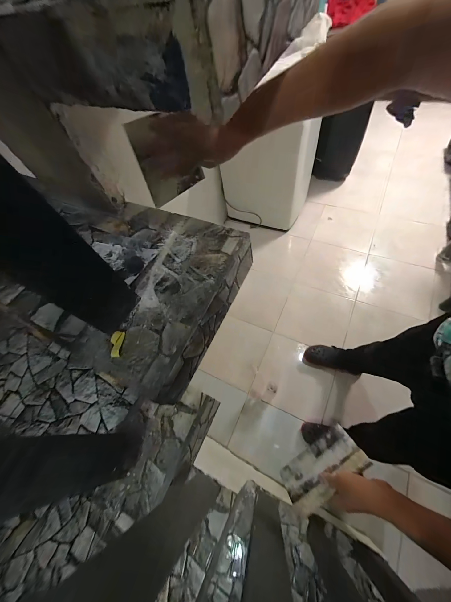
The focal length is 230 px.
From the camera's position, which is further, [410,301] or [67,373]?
[410,301]

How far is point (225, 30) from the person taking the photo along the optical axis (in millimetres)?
184

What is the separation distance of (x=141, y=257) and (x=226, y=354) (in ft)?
3.614

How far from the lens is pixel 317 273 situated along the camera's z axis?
1.627m

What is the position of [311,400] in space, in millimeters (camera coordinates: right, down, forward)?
(482, 557, 1289)

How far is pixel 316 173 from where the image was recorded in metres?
2.002

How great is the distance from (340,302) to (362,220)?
794 mm

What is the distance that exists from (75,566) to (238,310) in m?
1.216

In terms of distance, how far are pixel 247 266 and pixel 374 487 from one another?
19.30 inches

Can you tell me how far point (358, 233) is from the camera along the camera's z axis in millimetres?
1771

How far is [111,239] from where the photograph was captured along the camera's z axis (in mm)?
447

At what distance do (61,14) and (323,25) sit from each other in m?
1.967

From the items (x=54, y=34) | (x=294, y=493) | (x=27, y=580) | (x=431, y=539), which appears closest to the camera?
(x=54, y=34)

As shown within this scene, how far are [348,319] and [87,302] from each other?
4.972ft

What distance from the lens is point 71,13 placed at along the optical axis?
202 millimetres

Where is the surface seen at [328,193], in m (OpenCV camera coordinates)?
(0.903, -0.940, 2.010)

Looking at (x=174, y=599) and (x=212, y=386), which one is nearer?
(x=174, y=599)

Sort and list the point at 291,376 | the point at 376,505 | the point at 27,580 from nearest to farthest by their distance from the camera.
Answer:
the point at 376,505
the point at 27,580
the point at 291,376

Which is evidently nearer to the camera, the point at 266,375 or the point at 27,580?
the point at 27,580

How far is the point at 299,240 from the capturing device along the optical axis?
1762 mm

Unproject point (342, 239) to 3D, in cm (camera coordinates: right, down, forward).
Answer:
(89.0, -46.9, 175.7)

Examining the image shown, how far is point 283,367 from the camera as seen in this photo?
55.30 inches

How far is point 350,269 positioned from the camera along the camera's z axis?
1.637m
